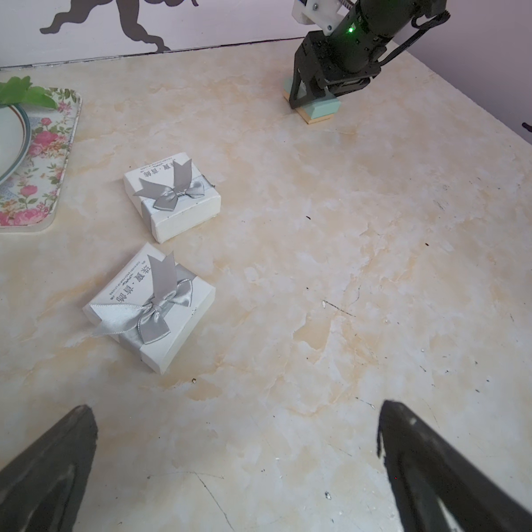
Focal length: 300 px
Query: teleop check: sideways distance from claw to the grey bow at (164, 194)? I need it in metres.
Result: Best guess: 0.07 m left.
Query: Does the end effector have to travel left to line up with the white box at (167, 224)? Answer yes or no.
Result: Yes.
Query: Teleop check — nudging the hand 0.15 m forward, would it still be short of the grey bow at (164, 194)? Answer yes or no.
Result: Yes.
